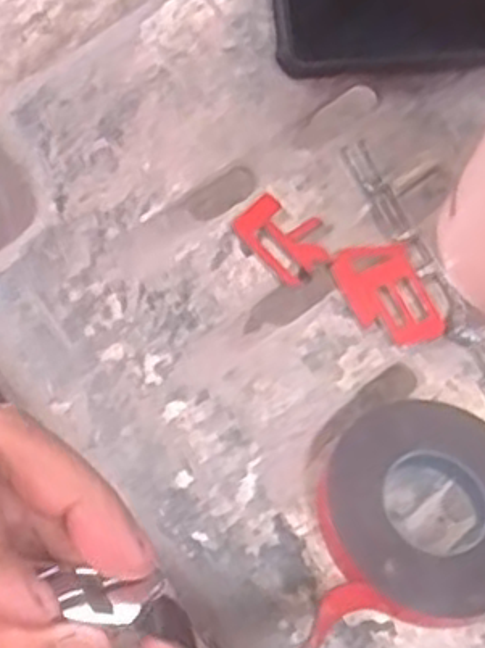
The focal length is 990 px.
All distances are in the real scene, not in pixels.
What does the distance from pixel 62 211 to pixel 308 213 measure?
4.08 inches

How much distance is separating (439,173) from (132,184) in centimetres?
13.8

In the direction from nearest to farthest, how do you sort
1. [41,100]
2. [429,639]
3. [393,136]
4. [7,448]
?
[7,448], [429,639], [41,100], [393,136]

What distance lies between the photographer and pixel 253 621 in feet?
1.135

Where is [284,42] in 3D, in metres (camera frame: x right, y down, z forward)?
(0.018, -0.119, 0.419)

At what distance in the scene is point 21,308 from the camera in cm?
36.9

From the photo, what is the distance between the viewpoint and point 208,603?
0.348m

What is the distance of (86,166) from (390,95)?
145mm

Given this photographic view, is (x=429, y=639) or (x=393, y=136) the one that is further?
(x=393, y=136)

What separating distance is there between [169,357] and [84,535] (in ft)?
0.413

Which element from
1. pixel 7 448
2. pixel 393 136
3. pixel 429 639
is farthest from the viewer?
pixel 393 136

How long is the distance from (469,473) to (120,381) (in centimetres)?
13.4

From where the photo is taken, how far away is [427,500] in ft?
1.236

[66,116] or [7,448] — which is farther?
[66,116]

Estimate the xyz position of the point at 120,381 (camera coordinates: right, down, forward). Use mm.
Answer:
(-46, 21, 367)

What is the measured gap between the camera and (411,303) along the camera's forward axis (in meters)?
0.410

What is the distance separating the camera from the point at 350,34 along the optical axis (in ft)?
1.396

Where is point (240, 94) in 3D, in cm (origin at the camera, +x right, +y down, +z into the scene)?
(-0.1, -9.7, 41.9)

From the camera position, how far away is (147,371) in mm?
371

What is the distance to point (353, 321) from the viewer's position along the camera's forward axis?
0.403m

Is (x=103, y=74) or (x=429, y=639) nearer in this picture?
(x=429, y=639)

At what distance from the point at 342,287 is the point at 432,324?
40 millimetres

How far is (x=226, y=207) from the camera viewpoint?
40.6cm
